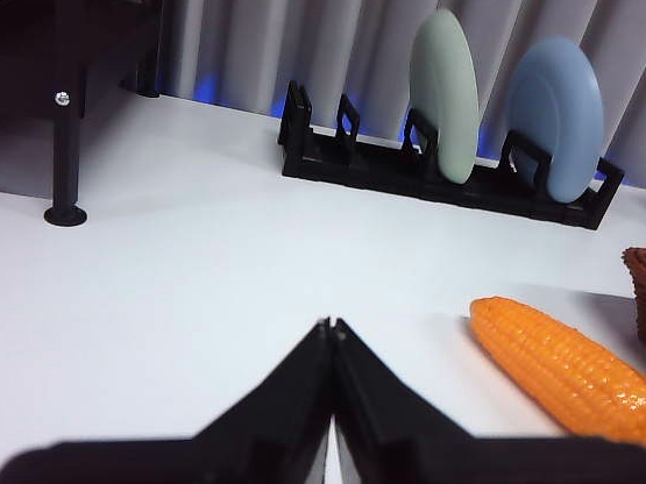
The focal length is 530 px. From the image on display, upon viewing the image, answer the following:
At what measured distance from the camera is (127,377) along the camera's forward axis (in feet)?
0.920

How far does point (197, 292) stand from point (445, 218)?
0.317 m

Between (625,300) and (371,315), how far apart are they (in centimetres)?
28.1

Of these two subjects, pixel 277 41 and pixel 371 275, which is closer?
pixel 371 275

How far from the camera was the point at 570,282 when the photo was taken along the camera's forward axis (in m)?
0.511

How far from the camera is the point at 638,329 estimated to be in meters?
0.443

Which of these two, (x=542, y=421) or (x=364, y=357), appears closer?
(x=364, y=357)

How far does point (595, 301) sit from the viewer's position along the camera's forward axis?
486mm

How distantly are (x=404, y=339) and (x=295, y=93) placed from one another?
336 mm

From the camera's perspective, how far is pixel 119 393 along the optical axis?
0.887ft

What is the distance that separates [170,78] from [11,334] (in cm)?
52.7

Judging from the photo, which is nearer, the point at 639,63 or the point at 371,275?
the point at 371,275

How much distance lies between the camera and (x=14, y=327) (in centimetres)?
29.2

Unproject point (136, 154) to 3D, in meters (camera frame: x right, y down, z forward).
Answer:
(-0.186, -0.088, 0.532)

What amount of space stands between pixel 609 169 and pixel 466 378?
1.401ft

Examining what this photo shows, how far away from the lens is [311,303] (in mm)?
377

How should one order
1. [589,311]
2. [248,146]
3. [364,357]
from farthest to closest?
[248,146] → [589,311] → [364,357]

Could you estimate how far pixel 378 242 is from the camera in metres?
0.488

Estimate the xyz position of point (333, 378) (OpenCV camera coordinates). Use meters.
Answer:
(0.002, 0.028, 0.110)

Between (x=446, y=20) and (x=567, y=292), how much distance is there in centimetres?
29.9

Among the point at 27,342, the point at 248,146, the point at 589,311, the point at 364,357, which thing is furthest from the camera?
the point at 248,146

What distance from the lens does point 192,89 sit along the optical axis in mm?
746

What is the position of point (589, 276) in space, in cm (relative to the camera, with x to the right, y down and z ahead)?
(26.8, 3.5, 53.2)
